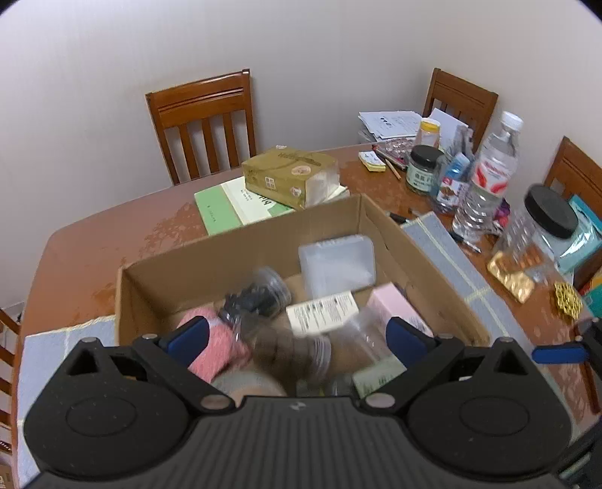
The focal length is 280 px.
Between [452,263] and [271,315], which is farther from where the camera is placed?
[452,263]

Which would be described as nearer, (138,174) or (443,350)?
(443,350)

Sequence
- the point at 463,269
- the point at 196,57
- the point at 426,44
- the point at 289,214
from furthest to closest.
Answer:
1. the point at 426,44
2. the point at 196,57
3. the point at 463,269
4. the point at 289,214

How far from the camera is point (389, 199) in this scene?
43.9cm

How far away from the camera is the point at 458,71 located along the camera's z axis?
818mm

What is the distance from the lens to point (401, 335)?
0.114 m

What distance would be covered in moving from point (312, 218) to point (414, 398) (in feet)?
0.762

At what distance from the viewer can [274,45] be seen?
73.8 centimetres

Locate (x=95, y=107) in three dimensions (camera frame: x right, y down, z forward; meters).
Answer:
(-0.666, -0.479, 0.643)

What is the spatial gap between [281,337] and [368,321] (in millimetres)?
86

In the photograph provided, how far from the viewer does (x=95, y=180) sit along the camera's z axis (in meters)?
0.809

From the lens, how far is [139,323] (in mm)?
225

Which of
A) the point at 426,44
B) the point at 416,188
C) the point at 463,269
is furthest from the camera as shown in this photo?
the point at 426,44

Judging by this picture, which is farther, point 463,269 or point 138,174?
point 138,174

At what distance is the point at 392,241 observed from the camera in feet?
0.865

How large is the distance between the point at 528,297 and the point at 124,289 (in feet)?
1.597

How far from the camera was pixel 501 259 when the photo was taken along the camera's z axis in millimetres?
312

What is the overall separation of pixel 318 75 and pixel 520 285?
3.040ft

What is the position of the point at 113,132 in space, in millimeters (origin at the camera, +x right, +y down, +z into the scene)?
(-629, -410, 733)

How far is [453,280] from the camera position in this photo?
1.041 ft

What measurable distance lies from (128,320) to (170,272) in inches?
2.64

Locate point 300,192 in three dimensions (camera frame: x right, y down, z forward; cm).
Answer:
(0.3, -8.0, 36.0)

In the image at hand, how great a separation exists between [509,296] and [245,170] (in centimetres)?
42.2
